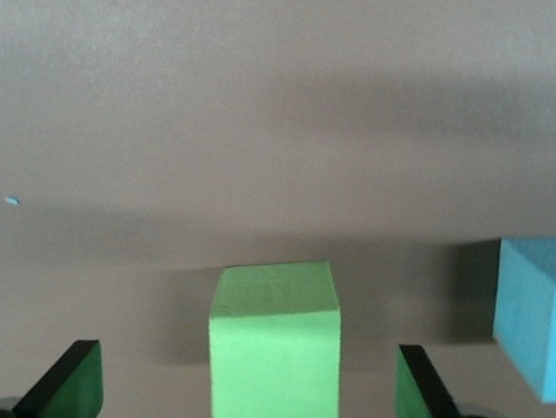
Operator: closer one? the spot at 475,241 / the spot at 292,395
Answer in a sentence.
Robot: Pretty sure it's the spot at 292,395.
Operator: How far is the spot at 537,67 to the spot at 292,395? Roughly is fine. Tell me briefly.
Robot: ~205 millimetres
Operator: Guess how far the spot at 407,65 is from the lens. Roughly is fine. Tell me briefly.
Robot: Looks like 255 millimetres.
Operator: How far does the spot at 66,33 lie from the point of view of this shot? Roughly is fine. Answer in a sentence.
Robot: The depth is 250 millimetres.
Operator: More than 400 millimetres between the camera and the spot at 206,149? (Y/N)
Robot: N
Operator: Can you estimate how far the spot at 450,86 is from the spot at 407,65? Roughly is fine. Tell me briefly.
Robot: Just about 25 millimetres.
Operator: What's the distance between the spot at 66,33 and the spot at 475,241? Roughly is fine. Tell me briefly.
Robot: Around 246 millimetres, point to point.
